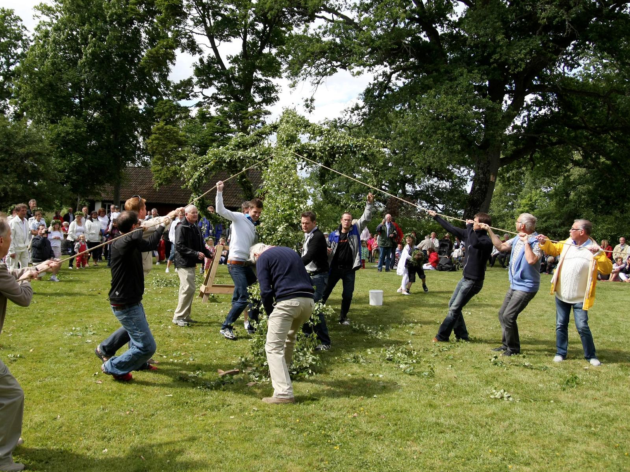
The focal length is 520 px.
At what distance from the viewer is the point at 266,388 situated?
19.7ft

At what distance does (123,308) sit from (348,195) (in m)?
27.3

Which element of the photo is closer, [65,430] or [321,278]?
[65,430]

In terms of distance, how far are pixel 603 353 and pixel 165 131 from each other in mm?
27640

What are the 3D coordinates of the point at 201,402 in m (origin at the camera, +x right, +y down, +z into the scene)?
(-1.20, 1.76, 5.51)

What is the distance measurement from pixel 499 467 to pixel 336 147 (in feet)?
29.3

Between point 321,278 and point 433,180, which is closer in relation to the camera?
point 321,278

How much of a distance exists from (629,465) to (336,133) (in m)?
9.36

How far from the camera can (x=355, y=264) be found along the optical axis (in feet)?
30.6

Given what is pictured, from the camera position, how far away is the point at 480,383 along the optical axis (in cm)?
630

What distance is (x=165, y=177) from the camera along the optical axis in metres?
30.4

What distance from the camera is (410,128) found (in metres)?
20.6

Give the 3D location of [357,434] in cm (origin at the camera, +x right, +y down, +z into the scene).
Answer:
(40, 184, 483)

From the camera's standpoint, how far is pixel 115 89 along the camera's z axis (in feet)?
115

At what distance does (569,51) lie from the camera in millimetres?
20969

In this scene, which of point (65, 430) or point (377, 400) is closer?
point (65, 430)

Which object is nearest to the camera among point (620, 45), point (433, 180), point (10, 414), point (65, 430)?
point (10, 414)

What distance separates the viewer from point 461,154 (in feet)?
70.2

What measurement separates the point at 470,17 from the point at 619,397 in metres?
18.7

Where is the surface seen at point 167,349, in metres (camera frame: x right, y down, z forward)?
(-2.08, 1.61, 7.39)

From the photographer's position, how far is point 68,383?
19.3 feet

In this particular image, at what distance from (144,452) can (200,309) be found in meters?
5.99

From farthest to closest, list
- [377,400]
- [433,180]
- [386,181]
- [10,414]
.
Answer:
[433,180] → [386,181] → [377,400] → [10,414]
